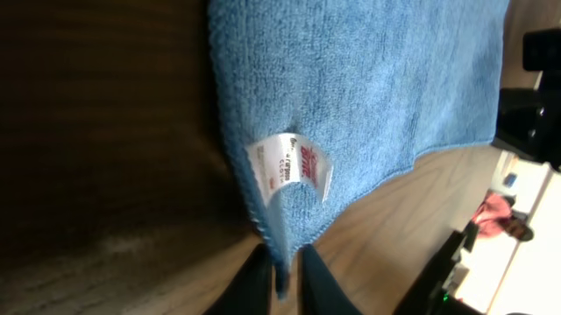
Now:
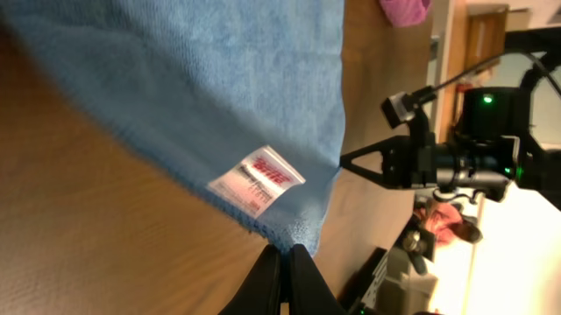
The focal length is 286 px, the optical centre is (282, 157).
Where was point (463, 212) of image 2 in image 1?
[514, 206]
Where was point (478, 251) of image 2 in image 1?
[520, 250]
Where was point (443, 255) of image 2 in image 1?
[481, 247]
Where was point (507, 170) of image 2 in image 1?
out of view
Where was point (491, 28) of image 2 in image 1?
out of view
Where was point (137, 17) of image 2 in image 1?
out of view
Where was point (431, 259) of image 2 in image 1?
[468, 249]
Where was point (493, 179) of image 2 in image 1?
out of view
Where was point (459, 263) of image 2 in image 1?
[497, 259]
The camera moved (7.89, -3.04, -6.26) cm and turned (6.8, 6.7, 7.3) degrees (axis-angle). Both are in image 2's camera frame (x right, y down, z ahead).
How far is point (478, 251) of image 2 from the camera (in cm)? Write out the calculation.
In image 1: (520, 250)
Lens distortion: small
Without the rotation = (520, 250) rotated by (-6.8, -6.7, -7.3) degrees = (487, 251)
Disparity in x = 487 - 478 = 9 px, too small to triangulate
Depth ≈ 308.2 cm
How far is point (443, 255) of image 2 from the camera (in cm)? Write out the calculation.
In image 1: (481, 247)
Lens distortion: small
Without the rotation = (481, 247) rotated by (-6.8, -6.7, -7.3) degrees = (453, 254)
Disparity in x = 453 - 443 = 10 px
Pixels from centre = 453 - 282 = 171 px
Depth = (focal length * move right - pixels from centre * move ahead) / disparity = (286 * 7.89 - 171 * (-6.26)) / 10 = (2256.54 - (-1070.46)) / 10 = 3327 / 10 = 332.7 cm
